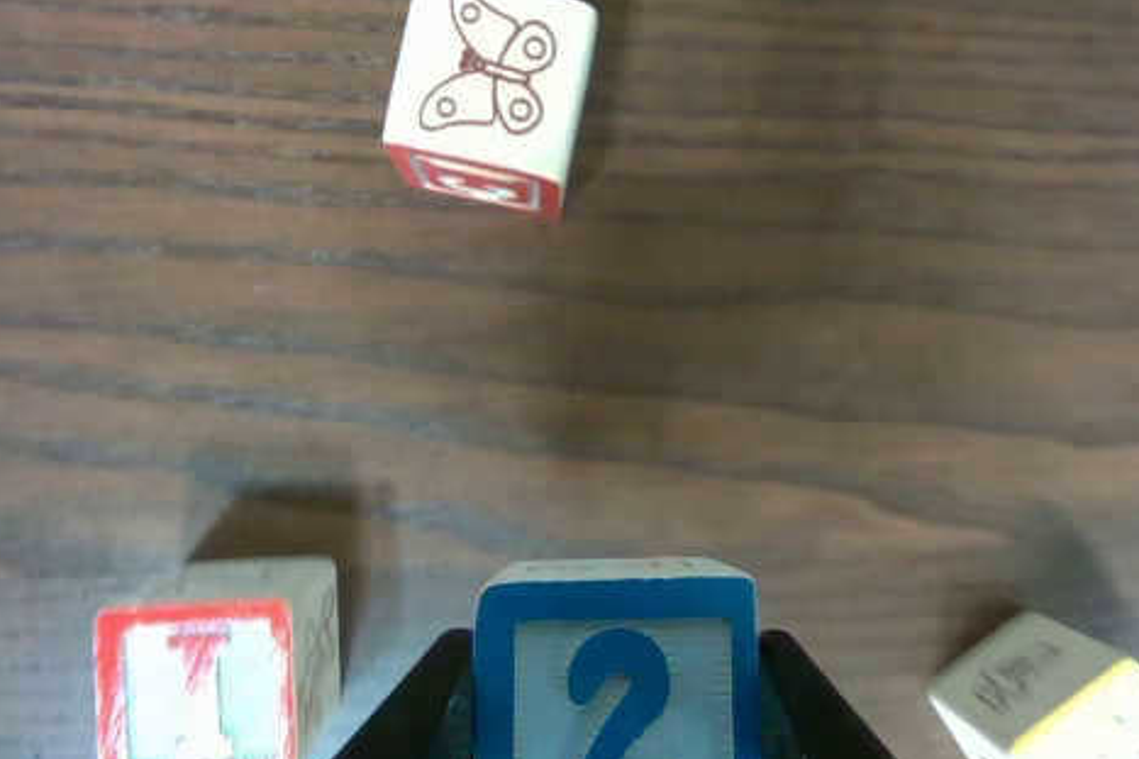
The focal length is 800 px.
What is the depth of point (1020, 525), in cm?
16.9
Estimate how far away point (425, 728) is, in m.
0.07
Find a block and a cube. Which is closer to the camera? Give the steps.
Block: pixel (618, 748), depth ~ 8.0 cm
Cube: pixel (1069, 733), depth ~ 13.7 cm
Comparison: 8.0 < 13.7
Closer to the camera: block
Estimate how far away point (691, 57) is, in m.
0.16
